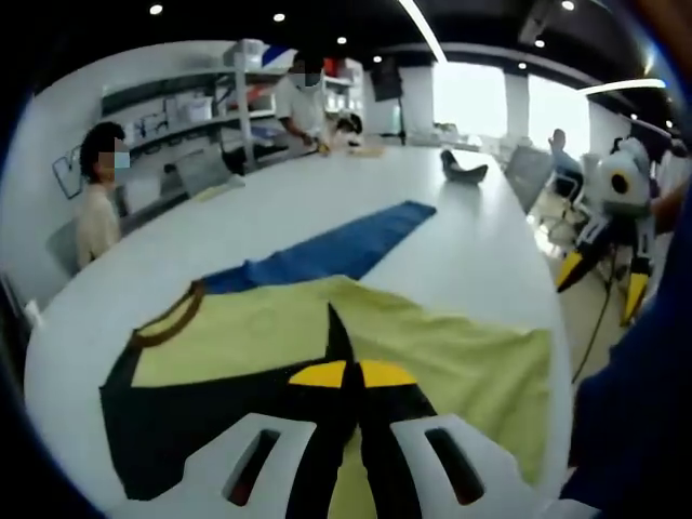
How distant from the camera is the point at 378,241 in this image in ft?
1.171

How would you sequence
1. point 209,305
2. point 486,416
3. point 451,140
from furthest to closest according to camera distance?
point 451,140
point 209,305
point 486,416

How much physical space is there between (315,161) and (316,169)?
267 millimetres

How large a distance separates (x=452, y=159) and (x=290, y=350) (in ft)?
2.476

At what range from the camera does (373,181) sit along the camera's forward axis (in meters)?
0.696

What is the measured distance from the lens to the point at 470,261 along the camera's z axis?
29.8 centimetres

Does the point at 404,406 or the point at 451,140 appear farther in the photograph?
the point at 451,140

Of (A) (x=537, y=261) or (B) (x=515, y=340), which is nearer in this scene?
(B) (x=515, y=340)

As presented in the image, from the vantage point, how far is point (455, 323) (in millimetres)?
208

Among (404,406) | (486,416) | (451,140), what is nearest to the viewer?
(404,406)

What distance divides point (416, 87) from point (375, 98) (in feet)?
12.082

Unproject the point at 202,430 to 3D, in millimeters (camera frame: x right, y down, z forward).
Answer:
(-121, 139, 117)

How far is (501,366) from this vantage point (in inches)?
6.20

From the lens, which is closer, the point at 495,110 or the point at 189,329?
the point at 189,329

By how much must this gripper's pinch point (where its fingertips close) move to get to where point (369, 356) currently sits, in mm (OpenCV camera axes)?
(18, 34, 64)

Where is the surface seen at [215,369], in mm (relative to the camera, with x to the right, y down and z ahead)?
(-130, 104, 173)

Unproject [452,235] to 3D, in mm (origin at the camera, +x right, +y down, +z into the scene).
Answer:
(172, -43, 367)

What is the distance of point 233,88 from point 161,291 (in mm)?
3119

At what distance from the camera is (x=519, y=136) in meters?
3.672

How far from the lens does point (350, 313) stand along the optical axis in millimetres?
234

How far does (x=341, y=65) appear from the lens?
11.495 ft

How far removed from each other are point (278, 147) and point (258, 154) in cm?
41.0

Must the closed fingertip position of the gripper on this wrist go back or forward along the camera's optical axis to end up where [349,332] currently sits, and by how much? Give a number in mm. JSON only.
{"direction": "forward", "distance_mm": 89}

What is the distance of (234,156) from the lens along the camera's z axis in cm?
217.4

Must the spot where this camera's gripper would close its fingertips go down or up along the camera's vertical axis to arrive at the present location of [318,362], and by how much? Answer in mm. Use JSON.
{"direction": "down", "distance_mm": 39}

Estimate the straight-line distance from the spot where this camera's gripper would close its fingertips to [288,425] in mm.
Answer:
73

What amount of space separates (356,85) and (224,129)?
3113mm
